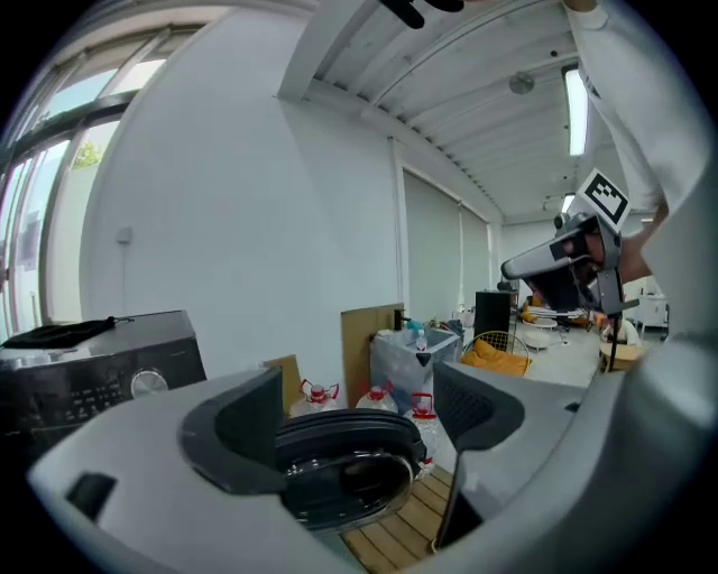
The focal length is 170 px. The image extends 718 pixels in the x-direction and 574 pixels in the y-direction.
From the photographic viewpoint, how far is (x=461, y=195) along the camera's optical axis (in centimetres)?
257.9

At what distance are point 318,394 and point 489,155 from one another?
309.7cm

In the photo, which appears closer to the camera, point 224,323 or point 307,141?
point 224,323

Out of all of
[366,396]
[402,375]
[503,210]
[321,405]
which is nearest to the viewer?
[321,405]

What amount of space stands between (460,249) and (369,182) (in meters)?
2.118

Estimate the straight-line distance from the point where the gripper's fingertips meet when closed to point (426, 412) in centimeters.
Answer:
81.0

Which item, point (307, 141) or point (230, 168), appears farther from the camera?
point (307, 141)

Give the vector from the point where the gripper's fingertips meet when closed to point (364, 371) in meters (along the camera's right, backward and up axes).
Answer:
(0.017, -1.156, -0.641)

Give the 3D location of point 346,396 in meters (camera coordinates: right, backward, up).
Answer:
(-0.116, -1.189, -0.877)

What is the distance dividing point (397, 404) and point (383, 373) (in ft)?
0.773

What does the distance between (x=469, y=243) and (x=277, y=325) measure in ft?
11.145

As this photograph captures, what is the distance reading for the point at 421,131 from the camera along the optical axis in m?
1.530

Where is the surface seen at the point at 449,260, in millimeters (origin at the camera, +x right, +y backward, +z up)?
(1345, -2401, 369)

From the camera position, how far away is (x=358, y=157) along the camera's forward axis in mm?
1244

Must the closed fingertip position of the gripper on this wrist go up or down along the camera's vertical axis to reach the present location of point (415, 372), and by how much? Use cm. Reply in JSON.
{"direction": "down", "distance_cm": 45.7}

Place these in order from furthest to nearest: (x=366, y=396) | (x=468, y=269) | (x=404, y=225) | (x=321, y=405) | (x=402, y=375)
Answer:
1. (x=468, y=269)
2. (x=404, y=225)
3. (x=402, y=375)
4. (x=366, y=396)
5. (x=321, y=405)

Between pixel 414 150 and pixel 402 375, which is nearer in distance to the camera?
pixel 402 375

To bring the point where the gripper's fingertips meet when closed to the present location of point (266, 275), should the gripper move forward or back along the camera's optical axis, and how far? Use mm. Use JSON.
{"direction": "forward", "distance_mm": 783}

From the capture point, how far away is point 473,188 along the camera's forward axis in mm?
2467

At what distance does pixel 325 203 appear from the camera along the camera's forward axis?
109.5 cm

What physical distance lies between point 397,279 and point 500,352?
108.8cm

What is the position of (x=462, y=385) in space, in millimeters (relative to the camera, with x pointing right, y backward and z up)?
(42, -58, -42)

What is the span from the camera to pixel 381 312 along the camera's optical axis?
1367 mm

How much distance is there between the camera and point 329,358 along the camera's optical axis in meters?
1.117

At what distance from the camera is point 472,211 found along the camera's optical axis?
2948 mm

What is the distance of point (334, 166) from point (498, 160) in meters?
2.343

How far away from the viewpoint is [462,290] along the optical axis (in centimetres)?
271.6
